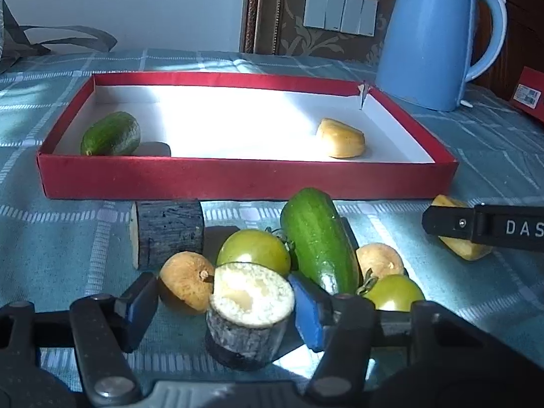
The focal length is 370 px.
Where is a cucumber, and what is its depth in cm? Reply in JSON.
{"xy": [311, 223], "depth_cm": 18.6}
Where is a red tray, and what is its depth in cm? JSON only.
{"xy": [239, 135], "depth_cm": 32.8}
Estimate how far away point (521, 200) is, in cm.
29.0
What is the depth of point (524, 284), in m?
0.188
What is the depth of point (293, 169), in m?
0.235
